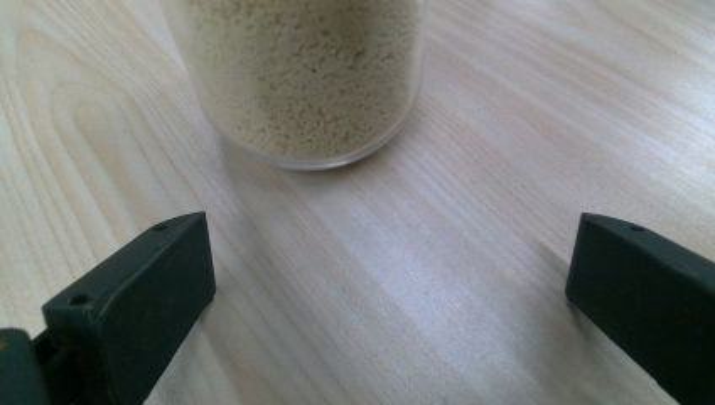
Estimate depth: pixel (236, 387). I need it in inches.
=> 3.0 in
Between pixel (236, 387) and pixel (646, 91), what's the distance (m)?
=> 0.146 m
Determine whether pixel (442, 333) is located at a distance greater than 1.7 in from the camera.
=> Yes
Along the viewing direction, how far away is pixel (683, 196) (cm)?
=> 10.0 cm
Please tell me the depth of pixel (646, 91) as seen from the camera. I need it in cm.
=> 11.8 cm
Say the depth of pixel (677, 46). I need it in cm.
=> 12.8 cm
